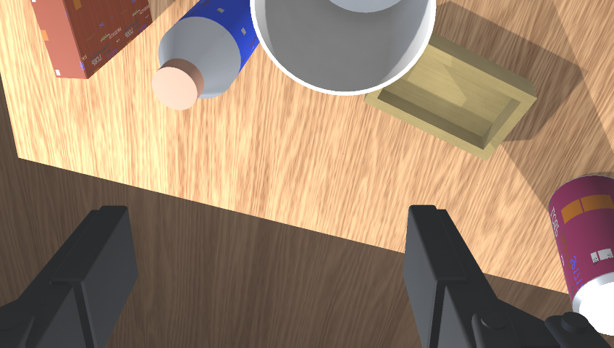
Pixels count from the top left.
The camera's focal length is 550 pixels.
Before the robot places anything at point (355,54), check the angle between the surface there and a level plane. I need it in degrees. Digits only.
89
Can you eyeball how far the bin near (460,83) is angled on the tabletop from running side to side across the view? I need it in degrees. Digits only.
23
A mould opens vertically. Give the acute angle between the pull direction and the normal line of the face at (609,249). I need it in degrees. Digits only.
90
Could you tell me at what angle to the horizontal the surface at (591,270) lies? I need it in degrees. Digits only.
90
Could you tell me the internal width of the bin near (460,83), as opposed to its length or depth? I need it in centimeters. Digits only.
4.9
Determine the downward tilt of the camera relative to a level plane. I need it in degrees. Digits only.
53
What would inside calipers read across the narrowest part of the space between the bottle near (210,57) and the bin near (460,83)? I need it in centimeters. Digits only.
9.5
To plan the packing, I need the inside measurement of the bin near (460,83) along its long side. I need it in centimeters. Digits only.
9.6
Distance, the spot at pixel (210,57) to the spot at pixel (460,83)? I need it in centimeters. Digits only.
20.1
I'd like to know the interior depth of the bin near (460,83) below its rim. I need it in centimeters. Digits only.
2.0
